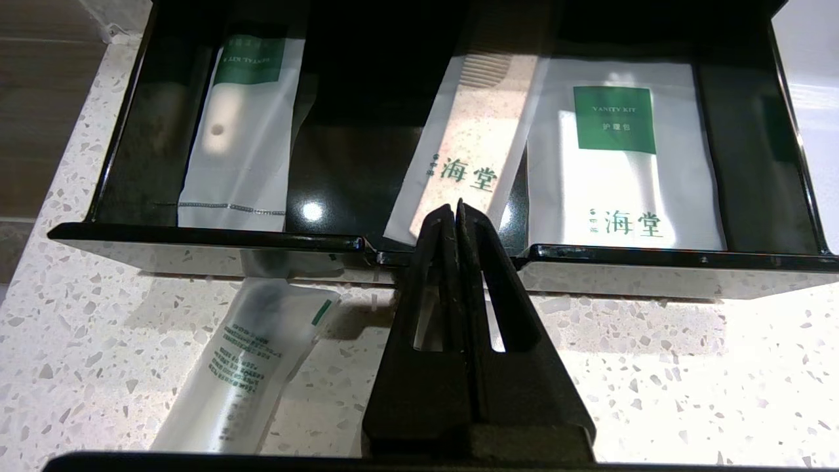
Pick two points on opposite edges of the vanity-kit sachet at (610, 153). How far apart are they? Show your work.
Physical span ≈ 7.3 cm
Opposite edges: (528, 150), (707, 157)
Span in the image = √((707 - 528)² + (157 - 150)²) = 179 px
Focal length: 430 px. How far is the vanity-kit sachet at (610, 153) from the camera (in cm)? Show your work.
Distance = focal length · physical span / span in the image = 430 · 7.3 / 179 = 17.5 cm
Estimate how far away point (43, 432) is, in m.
0.14
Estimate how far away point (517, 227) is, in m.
0.17
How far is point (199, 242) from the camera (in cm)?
11.8
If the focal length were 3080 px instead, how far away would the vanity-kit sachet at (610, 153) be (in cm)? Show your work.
Distance = focal length · physical span / span in the image = 3080 · 7.3 / 179 = 125.6 cm
